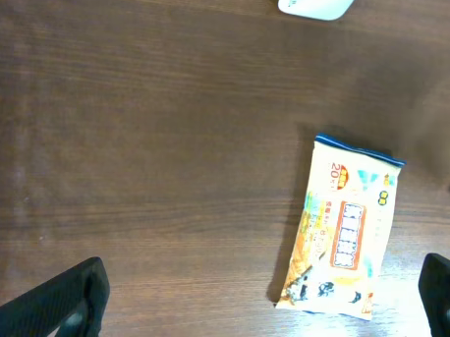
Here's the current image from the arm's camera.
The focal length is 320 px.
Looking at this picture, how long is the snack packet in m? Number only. 0.228
